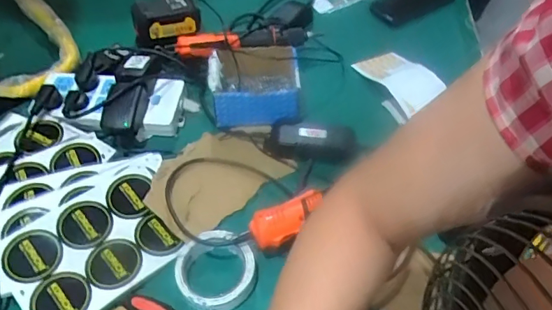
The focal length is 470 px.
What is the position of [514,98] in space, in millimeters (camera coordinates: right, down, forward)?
(122, -29, 243)

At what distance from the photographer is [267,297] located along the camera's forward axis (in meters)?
0.597

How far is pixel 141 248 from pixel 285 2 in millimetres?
529

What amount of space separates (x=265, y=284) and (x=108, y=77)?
412mm

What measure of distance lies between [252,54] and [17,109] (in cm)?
36.6

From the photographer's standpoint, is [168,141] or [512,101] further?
[168,141]

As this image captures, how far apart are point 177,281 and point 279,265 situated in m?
0.129

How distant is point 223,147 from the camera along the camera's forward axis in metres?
0.704

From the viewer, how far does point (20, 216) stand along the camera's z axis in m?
0.611

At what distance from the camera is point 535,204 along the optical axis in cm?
23.3

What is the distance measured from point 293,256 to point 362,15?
26.03 inches

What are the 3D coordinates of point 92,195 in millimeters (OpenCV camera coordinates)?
(-246, 55, 638)

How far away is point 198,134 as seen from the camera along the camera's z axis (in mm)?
731

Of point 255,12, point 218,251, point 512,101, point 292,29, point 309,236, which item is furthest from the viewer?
point 255,12

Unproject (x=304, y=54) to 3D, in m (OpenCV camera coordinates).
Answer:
(0.046, -0.160, 0.760)

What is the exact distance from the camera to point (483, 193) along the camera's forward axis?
0.281 meters

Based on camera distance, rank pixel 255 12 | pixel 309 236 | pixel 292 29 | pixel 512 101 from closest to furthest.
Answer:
pixel 512 101 → pixel 309 236 → pixel 292 29 → pixel 255 12

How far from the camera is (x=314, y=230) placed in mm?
341

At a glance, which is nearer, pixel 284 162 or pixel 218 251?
pixel 218 251

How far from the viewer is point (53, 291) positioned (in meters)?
0.564

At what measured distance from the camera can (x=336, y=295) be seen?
32.3 centimetres

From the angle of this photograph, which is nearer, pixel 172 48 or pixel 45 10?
pixel 172 48

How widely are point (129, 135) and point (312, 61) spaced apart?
30.6cm
